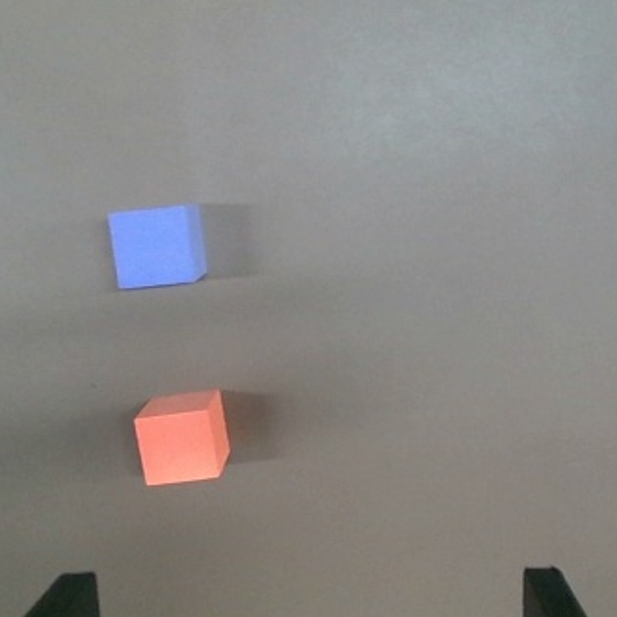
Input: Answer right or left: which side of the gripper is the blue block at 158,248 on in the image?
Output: left
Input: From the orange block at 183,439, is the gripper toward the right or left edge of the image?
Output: right
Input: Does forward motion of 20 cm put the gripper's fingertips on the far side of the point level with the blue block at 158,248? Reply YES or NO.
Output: NO
